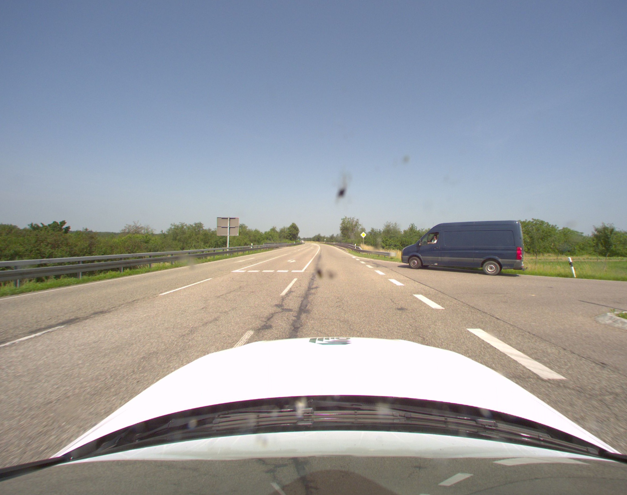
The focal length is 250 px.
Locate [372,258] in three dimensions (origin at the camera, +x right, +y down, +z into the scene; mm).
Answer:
(4608, 860, 19323)

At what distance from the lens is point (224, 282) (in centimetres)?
902

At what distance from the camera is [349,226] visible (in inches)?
3106

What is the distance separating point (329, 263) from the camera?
15628mm

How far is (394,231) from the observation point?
3049 inches

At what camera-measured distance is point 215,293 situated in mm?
7251

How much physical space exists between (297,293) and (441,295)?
3.91 metres

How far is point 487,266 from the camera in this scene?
38.5 ft

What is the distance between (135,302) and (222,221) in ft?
77.4

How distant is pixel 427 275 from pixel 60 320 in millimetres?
10700

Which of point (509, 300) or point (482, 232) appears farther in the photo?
point (482, 232)

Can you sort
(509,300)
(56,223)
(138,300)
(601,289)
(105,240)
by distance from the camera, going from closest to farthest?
(509,300), (138,300), (601,289), (105,240), (56,223)

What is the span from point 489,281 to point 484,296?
3107 mm

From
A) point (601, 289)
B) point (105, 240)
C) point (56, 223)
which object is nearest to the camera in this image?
point (601, 289)

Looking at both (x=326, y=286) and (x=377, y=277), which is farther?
(x=377, y=277)

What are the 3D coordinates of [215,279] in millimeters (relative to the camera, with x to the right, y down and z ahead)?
(-3743, 1178, 9919)

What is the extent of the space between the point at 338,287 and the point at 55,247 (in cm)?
3401

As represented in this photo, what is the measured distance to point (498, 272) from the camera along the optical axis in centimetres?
1204

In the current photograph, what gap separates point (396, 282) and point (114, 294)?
8.51 metres

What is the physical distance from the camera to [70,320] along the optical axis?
5.00 m

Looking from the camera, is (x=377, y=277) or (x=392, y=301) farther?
(x=377, y=277)

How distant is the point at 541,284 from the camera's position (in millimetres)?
8373

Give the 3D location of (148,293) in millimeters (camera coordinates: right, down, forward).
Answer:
(-4651, 1269, 7440)
